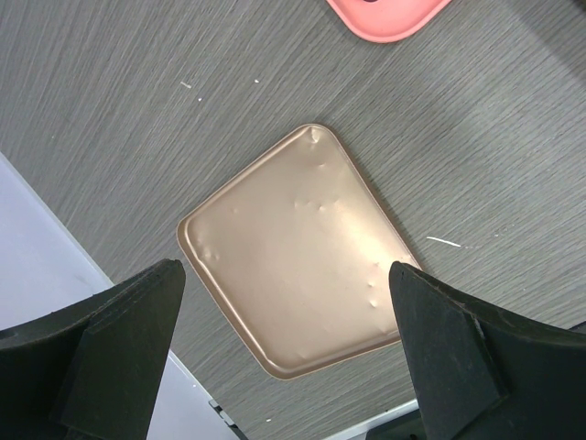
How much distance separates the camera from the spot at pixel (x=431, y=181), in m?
Close to 0.254 m.

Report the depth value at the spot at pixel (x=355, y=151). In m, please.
Somewhere near 0.268 m.

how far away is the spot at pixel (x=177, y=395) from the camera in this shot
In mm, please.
Depth: 455 mm.

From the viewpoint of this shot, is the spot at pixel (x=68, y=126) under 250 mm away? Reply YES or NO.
NO

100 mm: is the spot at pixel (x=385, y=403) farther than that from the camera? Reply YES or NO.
YES

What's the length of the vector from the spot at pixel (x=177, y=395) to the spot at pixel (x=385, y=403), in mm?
It's about 271 mm.

